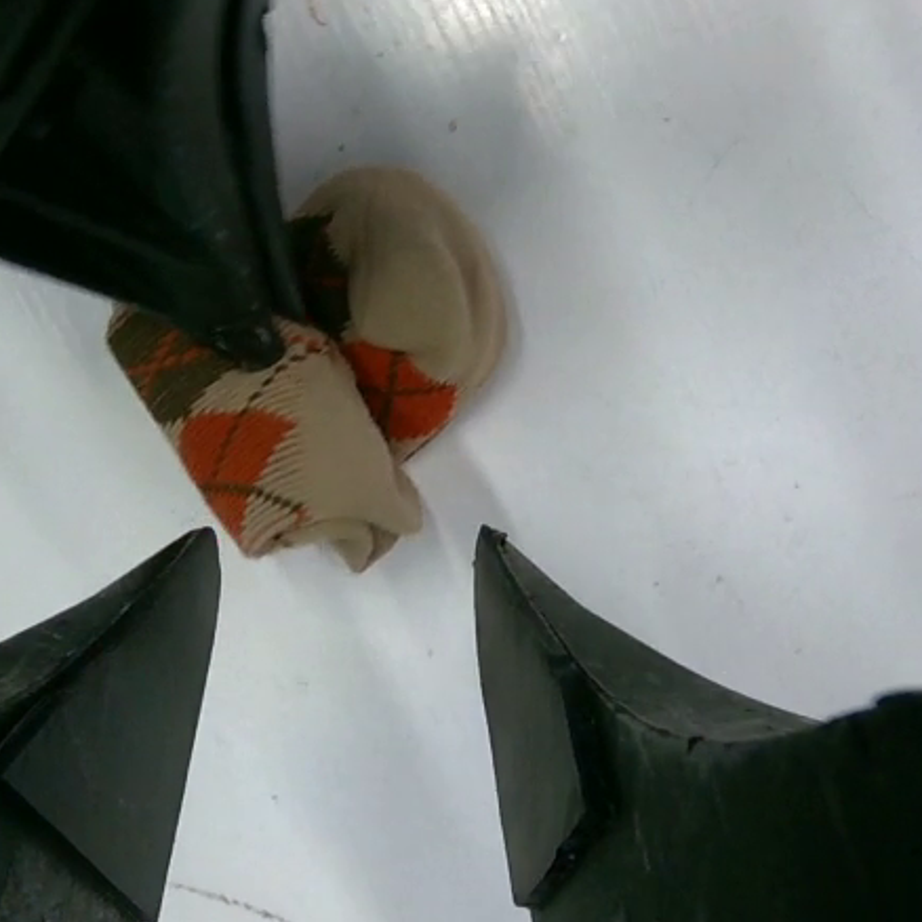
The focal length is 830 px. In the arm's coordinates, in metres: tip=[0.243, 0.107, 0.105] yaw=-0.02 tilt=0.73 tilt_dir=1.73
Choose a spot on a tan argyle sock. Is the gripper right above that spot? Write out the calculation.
Tan argyle sock: pixel (293, 449)
Going straight down, the gripper lands at: (383, 499)
Error right in the picture ~ -0.021 m
Error up in the picture ~ 0.012 m
Picture right, in the arm's axes = (cos(yaw), sin(yaw)) = (cos(-0.02), sin(-0.02)) = (1.000, -0.020)
Picture up, in the arm's axes = (-sin(yaw), cos(yaw)) = (0.020, 1.000)
Move = error right * picture right + error up * picture up = -0.021 * (1.000, -0.020) + 0.012 * (0.020, 1.000) = (-0.021, 0.012) m
New position = tip + move = (0.243, 0.107) + (-0.021, 0.012) = (0.222, 0.119) m
Distance to move = sqrt((-0.021)**2 + 0.012**2) = 0.024 m
Lined up (within 0.02 m)? 0.024 >= 0.02, so no
